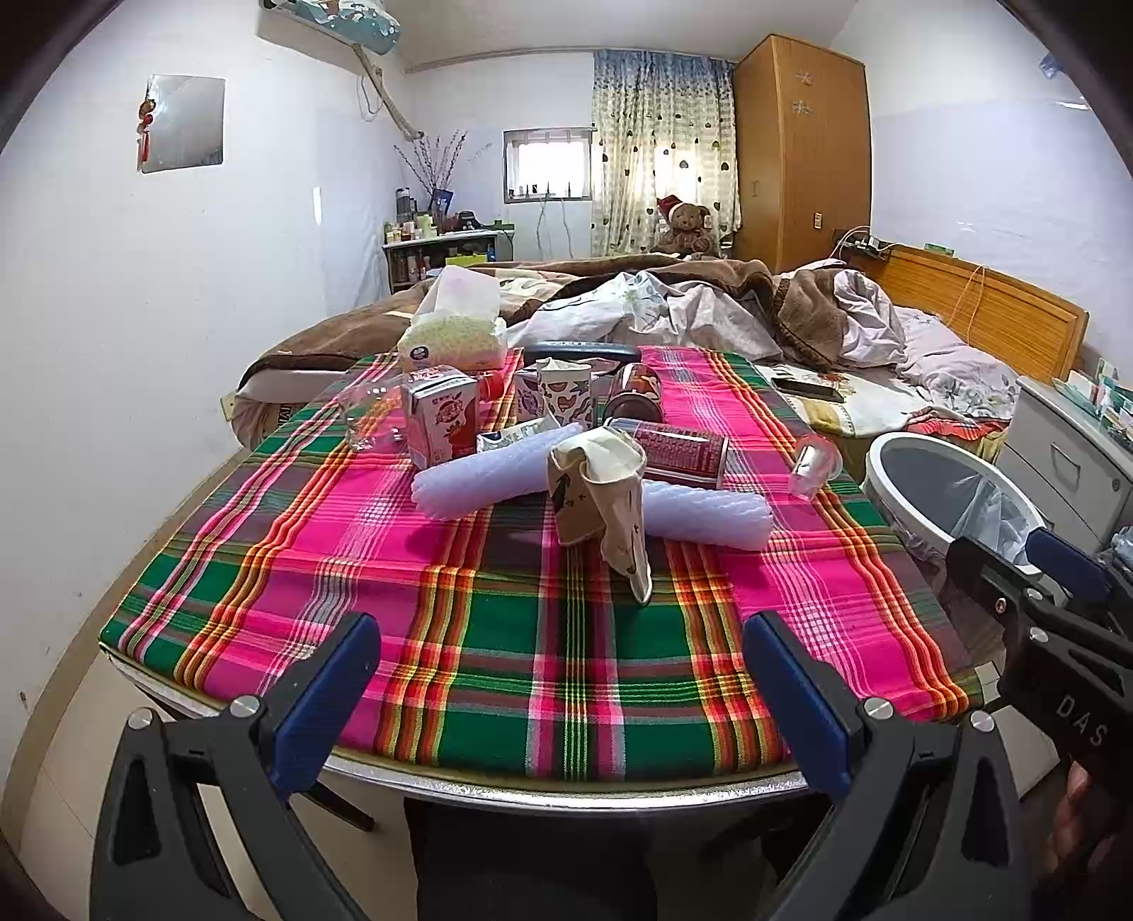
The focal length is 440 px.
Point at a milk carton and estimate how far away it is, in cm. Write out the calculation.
Position in the image: (440, 419)
Opposite edges: (404, 421), (477, 412)
Size in pixels = sqrt((477 - 404)^2 + (421 - 412)^2) = 74 px
Actual size ≈ 5.7 cm
Distance from the camera = focal length * actual size / size in pixels = 440 * 5.7 / 74 = 33.9 cm
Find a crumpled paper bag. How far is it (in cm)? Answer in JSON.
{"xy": [602, 489], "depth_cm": 18.4}
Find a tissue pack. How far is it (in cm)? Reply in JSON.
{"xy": [454, 334], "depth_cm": 51.3}
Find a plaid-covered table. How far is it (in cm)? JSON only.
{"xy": [496, 638], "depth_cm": 20.5}
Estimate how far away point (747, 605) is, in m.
0.216
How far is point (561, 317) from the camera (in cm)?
74.4
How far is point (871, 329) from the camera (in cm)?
86.7
